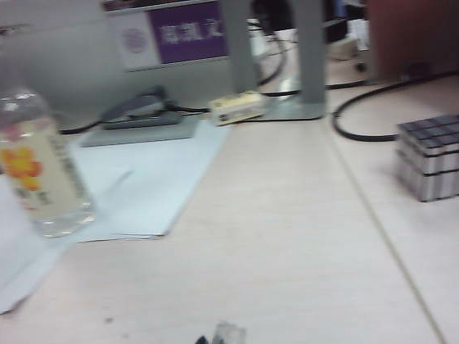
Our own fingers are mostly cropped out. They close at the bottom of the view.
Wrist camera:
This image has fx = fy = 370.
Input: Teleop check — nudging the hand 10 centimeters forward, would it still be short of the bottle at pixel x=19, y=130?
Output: yes
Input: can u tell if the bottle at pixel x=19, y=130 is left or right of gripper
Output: left
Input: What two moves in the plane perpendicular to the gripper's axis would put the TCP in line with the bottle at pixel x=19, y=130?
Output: left 19.5 centimeters / down 4.2 centimeters
